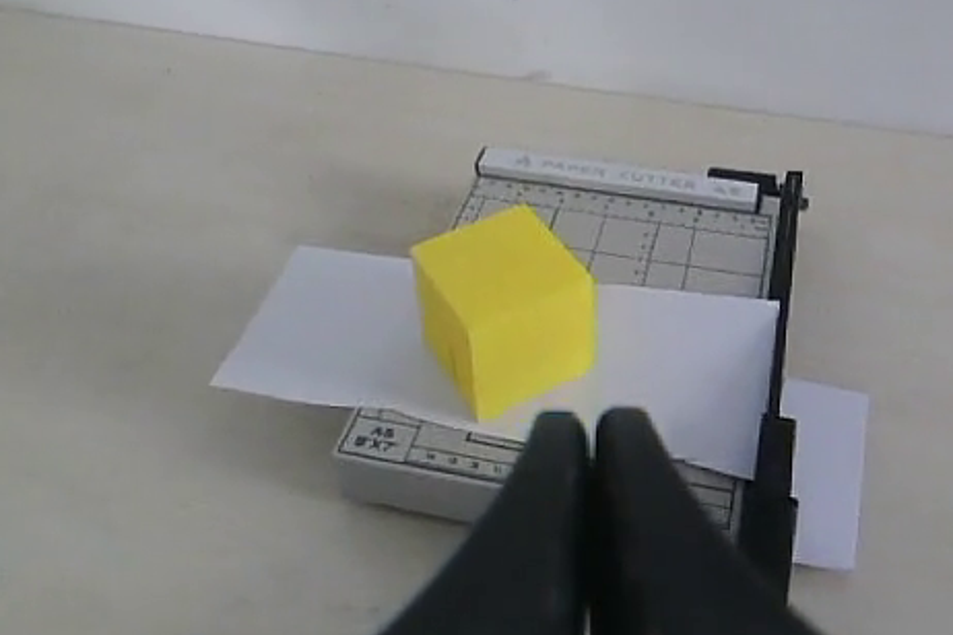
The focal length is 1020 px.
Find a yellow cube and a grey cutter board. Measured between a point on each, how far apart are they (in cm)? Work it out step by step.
Yellow cube: pixel (508, 306), depth ≈ 43.4 cm
Grey cutter board: pixel (646, 227), depth ≈ 56.3 cm
Difference in the image plane ≈ 7.2 cm
Depth difference = 56.3 − 43.4 = 12.9 cm
Total distance = √(difference in the image plane² + depth difference²) = √(7.2² + 12.9²) = 14.8 cm
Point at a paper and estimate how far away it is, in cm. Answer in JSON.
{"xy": [830, 417], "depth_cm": 50.8}
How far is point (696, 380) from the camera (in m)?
0.480
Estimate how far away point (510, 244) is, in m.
0.463
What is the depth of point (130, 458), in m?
0.490
